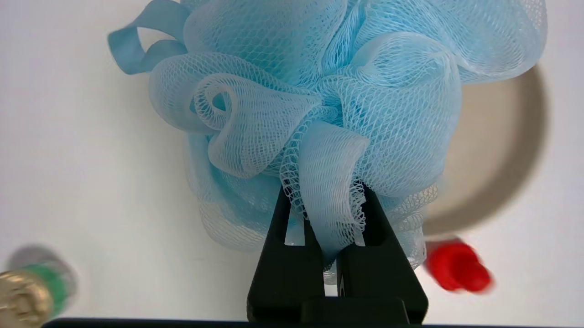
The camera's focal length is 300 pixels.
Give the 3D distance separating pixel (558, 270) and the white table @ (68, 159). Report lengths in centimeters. 51.3 cm
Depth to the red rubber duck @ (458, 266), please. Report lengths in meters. 0.265 m
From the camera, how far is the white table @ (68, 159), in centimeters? 31.0 cm
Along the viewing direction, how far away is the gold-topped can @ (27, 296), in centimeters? 27.7 cm
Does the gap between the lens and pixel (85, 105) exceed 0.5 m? No
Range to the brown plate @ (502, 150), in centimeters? 29.0 cm
